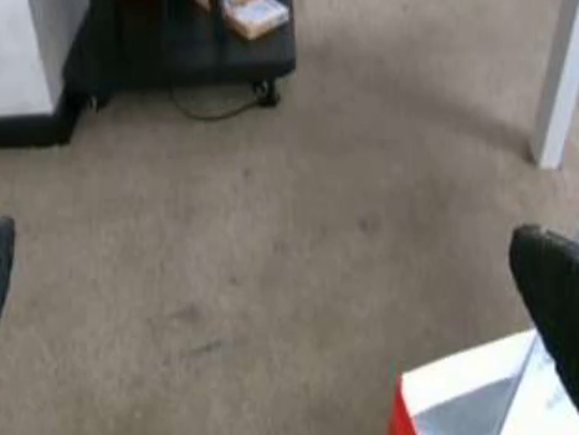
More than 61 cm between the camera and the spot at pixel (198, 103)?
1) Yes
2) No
1
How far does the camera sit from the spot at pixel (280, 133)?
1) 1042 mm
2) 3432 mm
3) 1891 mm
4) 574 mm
1
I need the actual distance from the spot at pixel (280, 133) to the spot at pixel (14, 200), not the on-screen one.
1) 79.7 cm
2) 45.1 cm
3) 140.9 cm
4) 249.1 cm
2
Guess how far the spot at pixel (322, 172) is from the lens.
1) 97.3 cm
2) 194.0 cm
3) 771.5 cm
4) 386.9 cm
1
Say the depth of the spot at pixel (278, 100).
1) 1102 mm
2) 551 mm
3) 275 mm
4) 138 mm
1
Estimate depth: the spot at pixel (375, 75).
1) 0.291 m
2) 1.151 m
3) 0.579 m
2
